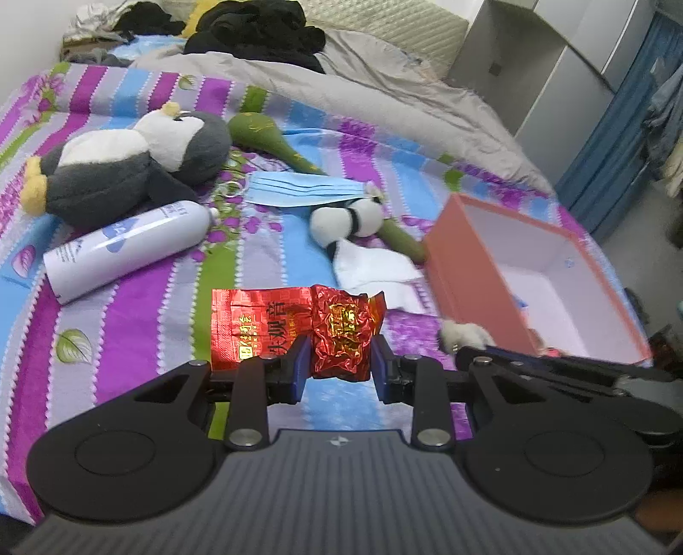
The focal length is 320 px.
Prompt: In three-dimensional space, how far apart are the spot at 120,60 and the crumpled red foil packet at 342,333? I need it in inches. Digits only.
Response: 40.7

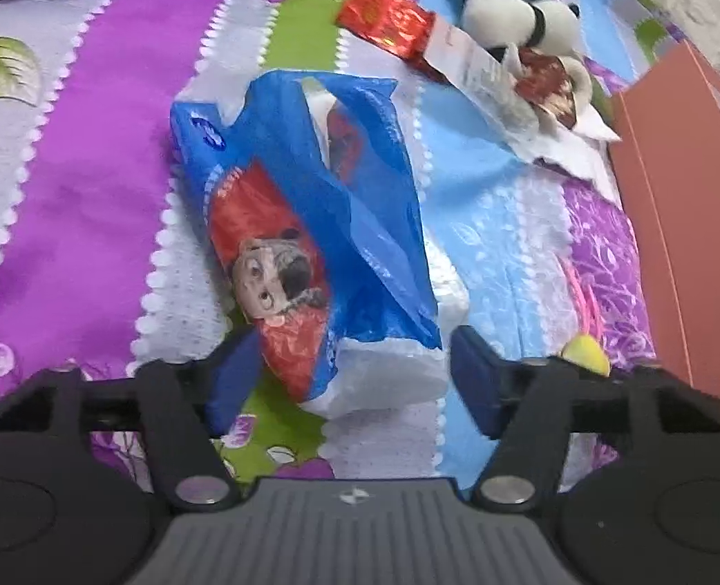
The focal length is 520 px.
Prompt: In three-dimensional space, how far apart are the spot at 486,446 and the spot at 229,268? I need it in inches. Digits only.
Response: 6.1

